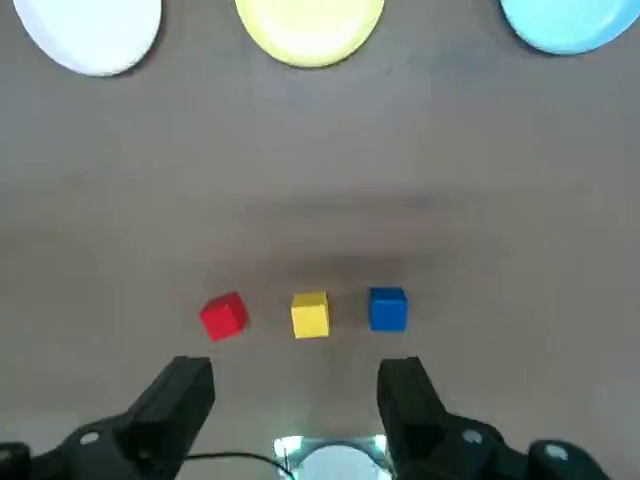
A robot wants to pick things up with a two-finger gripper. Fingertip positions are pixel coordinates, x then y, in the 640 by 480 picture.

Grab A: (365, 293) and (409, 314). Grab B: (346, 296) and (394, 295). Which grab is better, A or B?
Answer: A

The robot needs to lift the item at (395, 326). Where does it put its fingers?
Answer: [[362, 307], [410, 305]]

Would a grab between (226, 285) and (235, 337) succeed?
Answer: Yes

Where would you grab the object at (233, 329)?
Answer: [[198, 318], [254, 308]]

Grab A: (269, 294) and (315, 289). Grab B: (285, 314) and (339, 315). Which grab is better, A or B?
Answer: B

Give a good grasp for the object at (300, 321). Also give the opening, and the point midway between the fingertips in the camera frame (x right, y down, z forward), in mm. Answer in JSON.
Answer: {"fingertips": [[288, 314], [334, 309]], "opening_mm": 69, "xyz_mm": [-17, 102, 577]}

